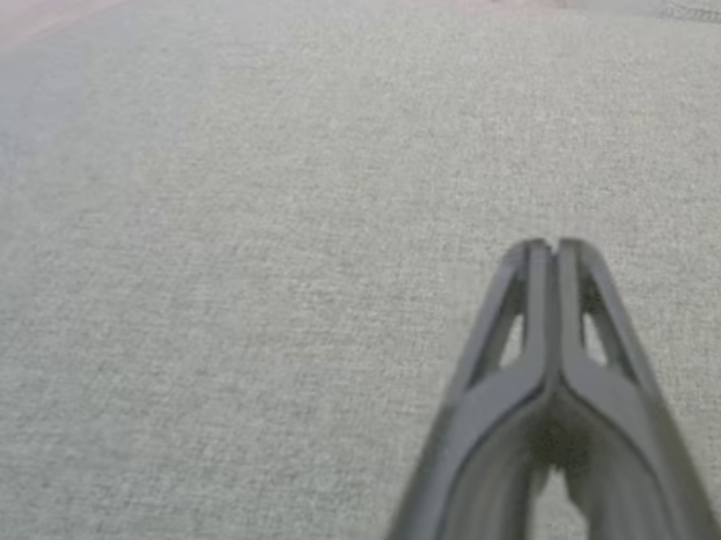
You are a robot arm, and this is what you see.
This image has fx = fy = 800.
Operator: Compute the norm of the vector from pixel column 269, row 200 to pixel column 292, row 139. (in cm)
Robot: I'd say 4.5 centimetres.
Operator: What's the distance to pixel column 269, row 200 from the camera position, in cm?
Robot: Depth: 28.6 centimetres.
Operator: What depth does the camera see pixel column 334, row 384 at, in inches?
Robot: 8.7 inches.
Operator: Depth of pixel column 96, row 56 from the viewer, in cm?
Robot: That's 41.6 centimetres.
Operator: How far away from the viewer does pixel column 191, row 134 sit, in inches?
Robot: Around 13.0 inches.
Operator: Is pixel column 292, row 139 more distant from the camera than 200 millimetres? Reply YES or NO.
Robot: YES.
